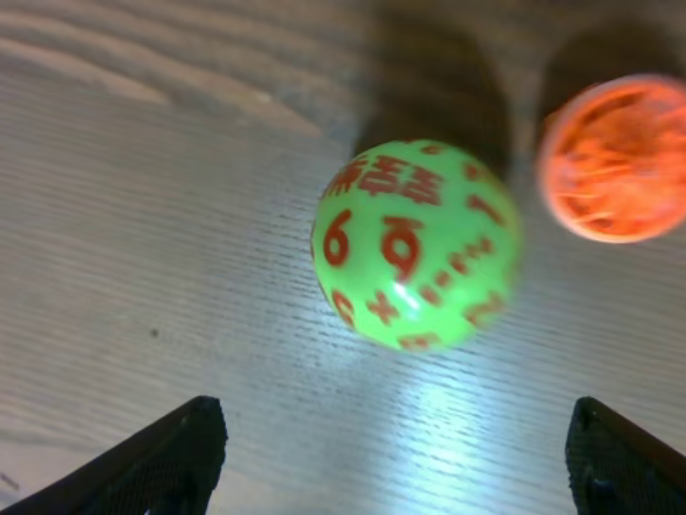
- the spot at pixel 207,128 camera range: 19 cm
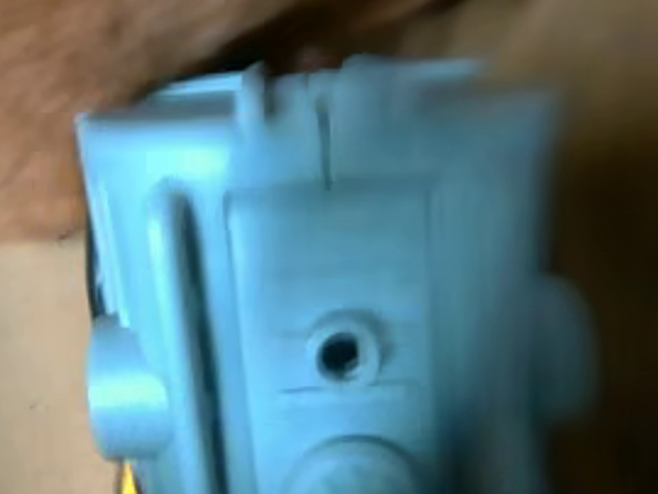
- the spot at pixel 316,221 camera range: 8 cm
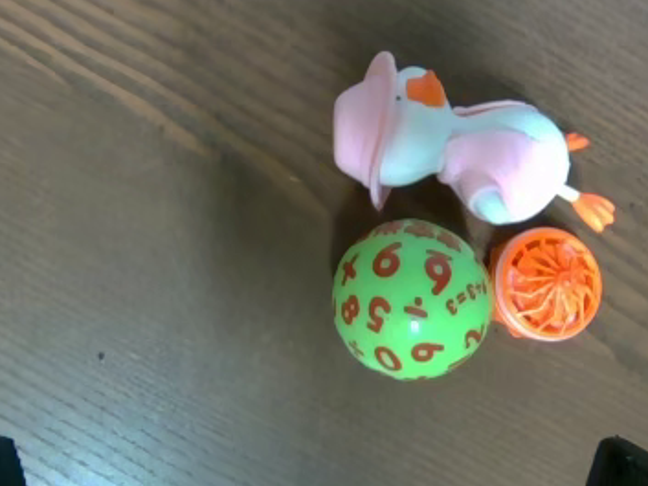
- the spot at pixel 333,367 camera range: 28 cm
